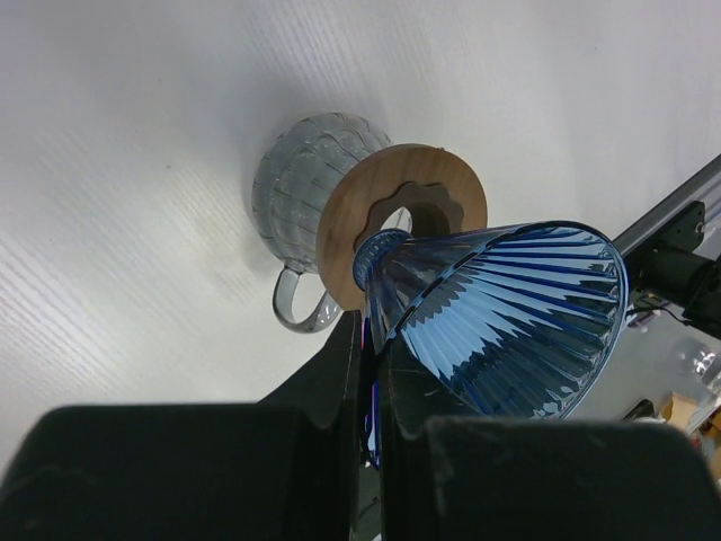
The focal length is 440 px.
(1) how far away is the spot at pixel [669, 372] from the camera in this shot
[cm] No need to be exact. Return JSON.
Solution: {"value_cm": 71}
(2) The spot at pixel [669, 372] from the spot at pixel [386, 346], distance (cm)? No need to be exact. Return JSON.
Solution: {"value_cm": 80}
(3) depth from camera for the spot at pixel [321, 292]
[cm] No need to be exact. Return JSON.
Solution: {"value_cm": 34}
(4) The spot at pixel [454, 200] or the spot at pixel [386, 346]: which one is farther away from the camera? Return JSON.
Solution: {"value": "spot at pixel [454, 200]"}
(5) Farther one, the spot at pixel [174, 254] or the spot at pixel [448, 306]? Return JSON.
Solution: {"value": "spot at pixel [174, 254]"}
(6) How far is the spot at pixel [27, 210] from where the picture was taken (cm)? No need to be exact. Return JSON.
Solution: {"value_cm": 23}
